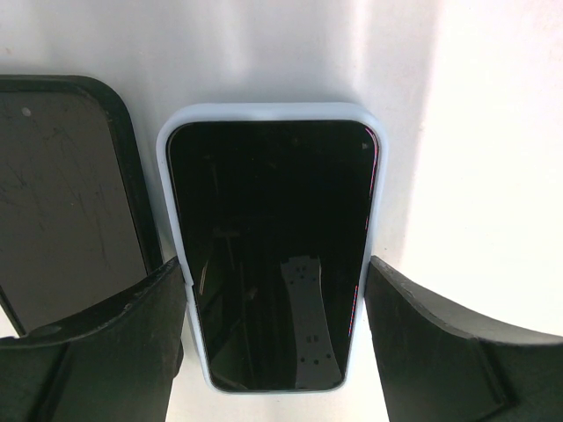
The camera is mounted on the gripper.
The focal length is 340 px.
Query: Panning which way, right or left, would be sensible if you want the dark phone seen at (x=62, y=202) centred in the shot? Format: JSON
Result: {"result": "left"}
Query: If the image were flipped top to bottom before planning, on which side, left or right, would the dark phone seen at (x=62, y=202) appear? Format: JSON
Result: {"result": "left"}
